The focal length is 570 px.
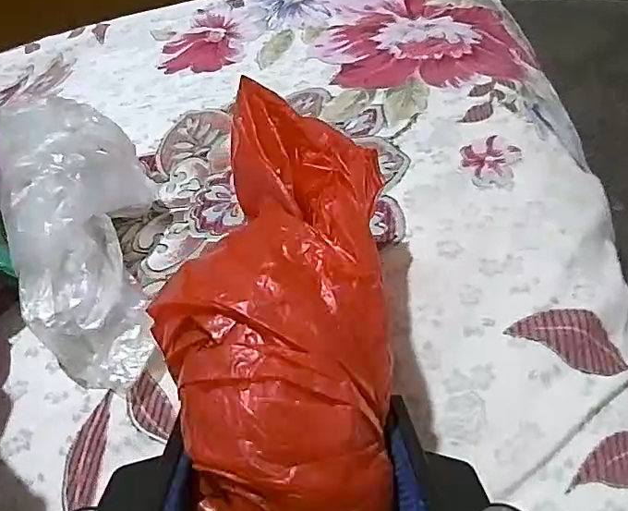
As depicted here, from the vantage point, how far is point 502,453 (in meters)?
0.127

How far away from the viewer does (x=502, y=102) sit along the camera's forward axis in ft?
0.750

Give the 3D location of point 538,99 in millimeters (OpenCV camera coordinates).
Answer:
(105, -73, 245)

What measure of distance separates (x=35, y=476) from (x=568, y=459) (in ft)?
0.474

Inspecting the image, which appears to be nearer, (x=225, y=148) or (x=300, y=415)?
(x=300, y=415)

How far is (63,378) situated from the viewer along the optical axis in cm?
16.6

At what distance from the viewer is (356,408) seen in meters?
0.097

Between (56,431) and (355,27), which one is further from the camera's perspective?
(355,27)

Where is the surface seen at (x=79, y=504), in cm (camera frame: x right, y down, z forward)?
(-6.3, 6.7, 13.5)

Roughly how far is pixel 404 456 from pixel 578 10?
1627mm

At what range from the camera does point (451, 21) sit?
0.951 feet

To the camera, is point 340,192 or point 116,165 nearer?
point 340,192

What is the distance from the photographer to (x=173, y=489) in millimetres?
86

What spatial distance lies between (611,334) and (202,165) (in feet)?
0.549

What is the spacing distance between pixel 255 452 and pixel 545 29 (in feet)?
4.925

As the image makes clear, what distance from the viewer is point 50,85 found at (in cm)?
32.9

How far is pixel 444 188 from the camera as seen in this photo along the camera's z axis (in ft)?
0.642
